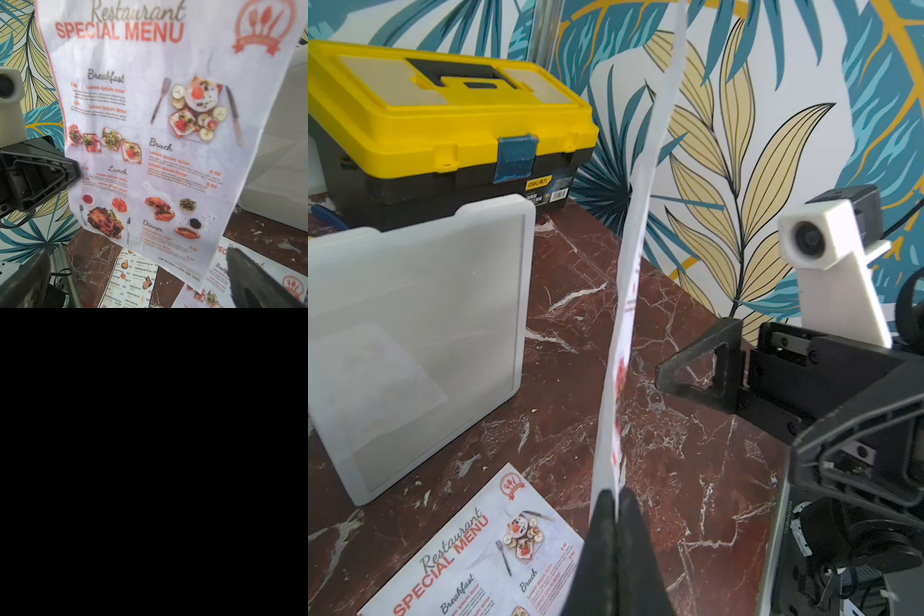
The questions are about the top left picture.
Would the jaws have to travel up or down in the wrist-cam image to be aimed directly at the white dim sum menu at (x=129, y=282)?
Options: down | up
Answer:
down
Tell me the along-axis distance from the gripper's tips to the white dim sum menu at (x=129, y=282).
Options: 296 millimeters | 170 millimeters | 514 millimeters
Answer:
170 millimeters
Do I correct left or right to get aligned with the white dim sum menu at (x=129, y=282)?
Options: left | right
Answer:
left
